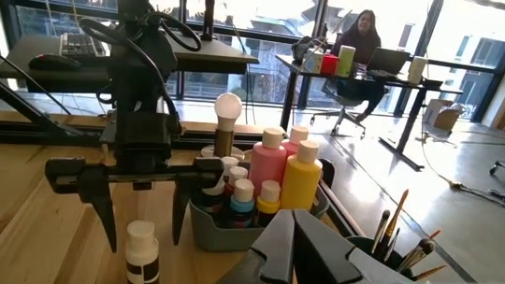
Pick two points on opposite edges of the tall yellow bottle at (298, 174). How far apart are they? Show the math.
Real size ≈ 4.9 cm
Endpoints: (284, 172), (319, 179)
Size in pixels = √((319 - 284)² + (179 - 172)²) = 36 px
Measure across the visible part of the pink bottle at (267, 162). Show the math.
Real size ≈ 4.9 cm
Endpoints: (251, 160), (284, 166)
Size in pixels = √((284 - 251)² + (166 - 160)²) = 34 px
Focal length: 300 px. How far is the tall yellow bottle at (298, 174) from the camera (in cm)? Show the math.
Depth = focal length · real size / size in pixels = 300 · 4.9 / 36 = 40.8 cm
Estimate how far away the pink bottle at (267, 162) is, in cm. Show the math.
Depth = focal length · real size / size in pixels = 300 · 4.9 / 34 = 43.2 cm
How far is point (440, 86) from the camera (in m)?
2.710
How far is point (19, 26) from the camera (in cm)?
284.7
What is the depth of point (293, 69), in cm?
239.6
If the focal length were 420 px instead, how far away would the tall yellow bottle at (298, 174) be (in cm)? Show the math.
Depth = focal length · real size / size in pixels = 420 · 4.9 / 36 = 57.2 cm
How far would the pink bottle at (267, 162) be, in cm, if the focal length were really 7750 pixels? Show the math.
Depth = focal length · real size / size in pixels = 7750 · 4.9 / 34 = 1116.9 cm
